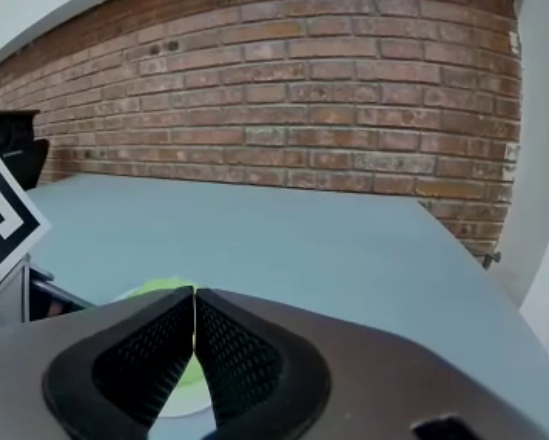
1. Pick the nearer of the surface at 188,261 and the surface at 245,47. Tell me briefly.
Looks like the surface at 188,261.
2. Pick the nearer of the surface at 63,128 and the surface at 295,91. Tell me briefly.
Looks like the surface at 295,91.
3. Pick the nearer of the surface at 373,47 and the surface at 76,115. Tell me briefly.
Looks like the surface at 373,47.
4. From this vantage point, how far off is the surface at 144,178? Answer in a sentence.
The camera is 70 centimetres from the surface at 144,178.
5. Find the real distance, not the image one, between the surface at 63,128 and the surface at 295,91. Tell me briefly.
Approximately 96 centimetres.
